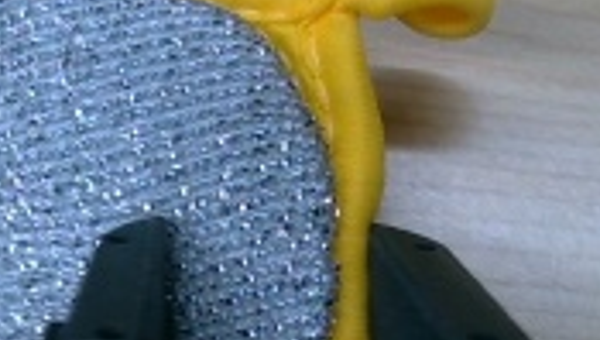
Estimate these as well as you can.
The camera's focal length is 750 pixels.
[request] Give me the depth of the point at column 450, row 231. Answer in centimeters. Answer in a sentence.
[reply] The photo places the point at column 450, row 231 at a depth of 12.3 cm.
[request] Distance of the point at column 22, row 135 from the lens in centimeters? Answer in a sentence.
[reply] The distance from the camera to the point at column 22, row 135 is 9.4 cm.
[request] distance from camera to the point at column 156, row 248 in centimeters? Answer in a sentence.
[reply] The distance from the camera to the point at column 156, row 248 is 8.3 cm.
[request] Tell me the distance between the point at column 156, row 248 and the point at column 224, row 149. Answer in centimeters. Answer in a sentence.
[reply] From the point at column 156, row 248 to the point at column 224, row 149 it is 1.6 cm.
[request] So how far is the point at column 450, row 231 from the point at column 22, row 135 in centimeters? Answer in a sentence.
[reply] The distance from the point at column 450, row 231 to the point at column 22, row 135 is 6.8 cm.
